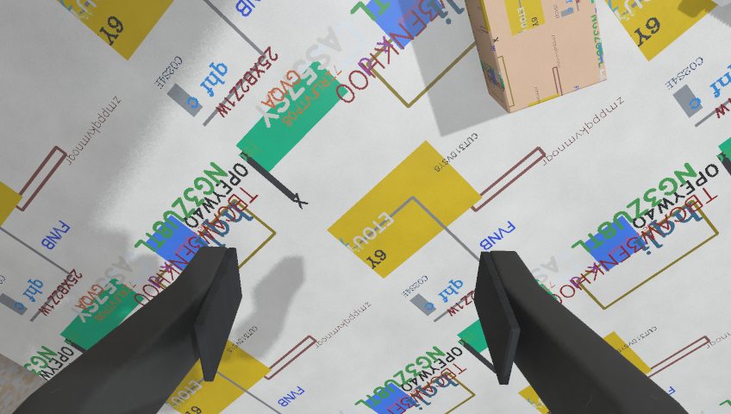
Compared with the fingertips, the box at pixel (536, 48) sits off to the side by 7.3 cm to the right.
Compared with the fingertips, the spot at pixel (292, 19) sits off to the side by 3.3 cm to the left.
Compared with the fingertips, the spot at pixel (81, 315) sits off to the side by 18.0 cm to the left.
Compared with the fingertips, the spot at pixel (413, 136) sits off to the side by 2.8 cm to the right.
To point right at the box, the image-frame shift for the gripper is up.
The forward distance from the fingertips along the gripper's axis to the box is 9.2 cm.
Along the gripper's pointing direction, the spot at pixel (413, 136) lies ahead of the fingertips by 13.2 cm.
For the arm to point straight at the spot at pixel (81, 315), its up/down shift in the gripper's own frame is 12.5 cm down.
